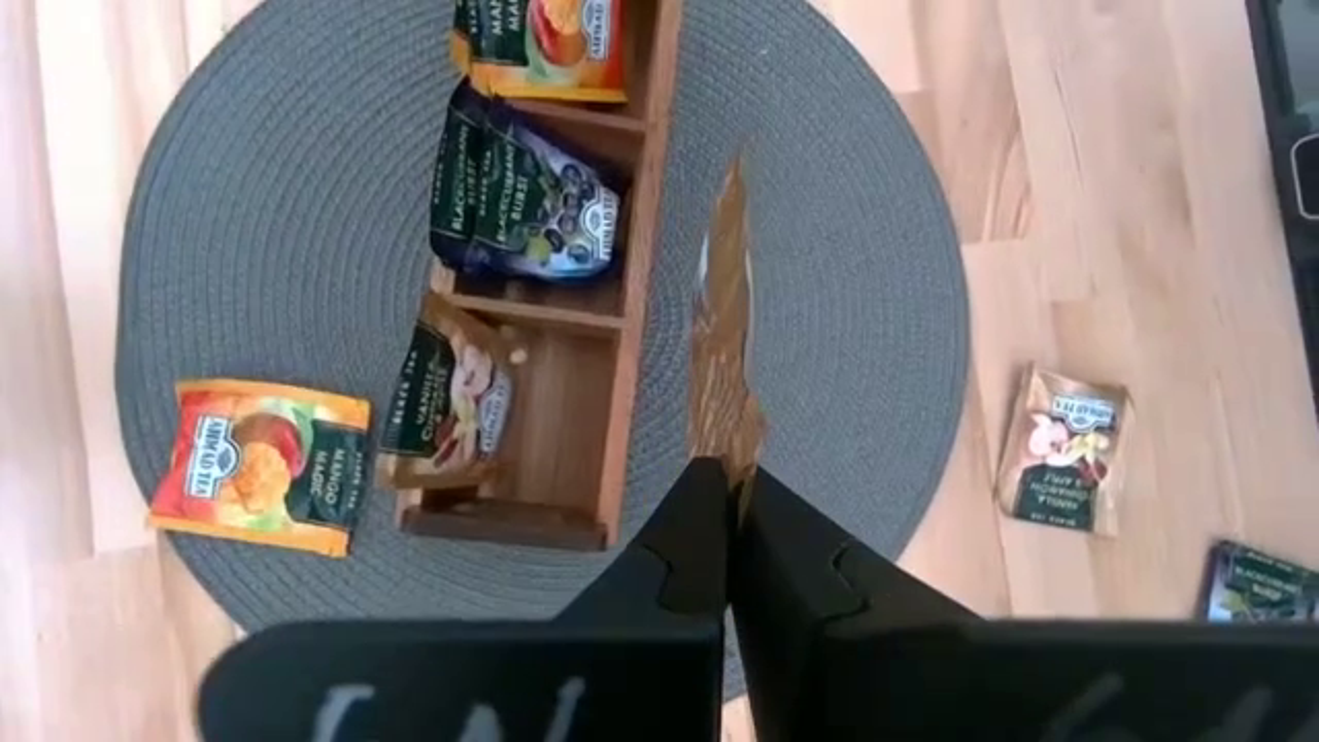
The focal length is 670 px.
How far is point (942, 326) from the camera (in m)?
0.322
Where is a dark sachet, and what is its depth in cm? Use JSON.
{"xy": [512, 190], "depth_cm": 24.4}
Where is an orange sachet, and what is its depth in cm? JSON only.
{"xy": [540, 42], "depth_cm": 25.2}
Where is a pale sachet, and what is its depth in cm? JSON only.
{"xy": [444, 392], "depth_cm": 23.0}
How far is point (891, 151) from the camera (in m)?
0.325
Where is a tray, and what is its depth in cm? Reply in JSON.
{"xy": [596, 310], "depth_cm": 26.5}
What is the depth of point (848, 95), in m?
0.323
